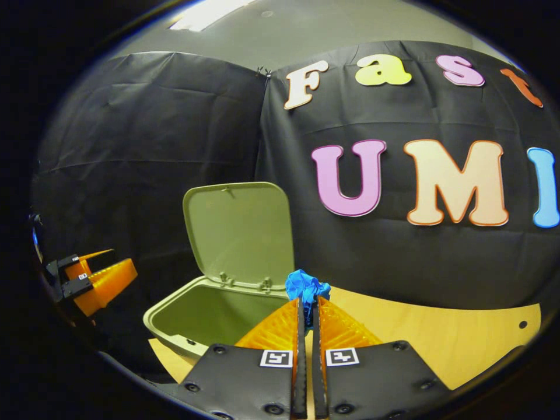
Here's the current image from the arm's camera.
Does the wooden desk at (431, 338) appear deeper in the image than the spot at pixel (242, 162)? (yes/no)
no
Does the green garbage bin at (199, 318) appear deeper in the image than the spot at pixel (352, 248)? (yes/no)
no
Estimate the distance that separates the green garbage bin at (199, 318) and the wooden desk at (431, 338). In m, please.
approx. 0.589 meters
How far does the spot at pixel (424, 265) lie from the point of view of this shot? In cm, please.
approx. 48.0 centimeters
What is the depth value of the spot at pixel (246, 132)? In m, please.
approx. 0.932 meters
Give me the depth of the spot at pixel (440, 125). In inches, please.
approx. 16.1 inches
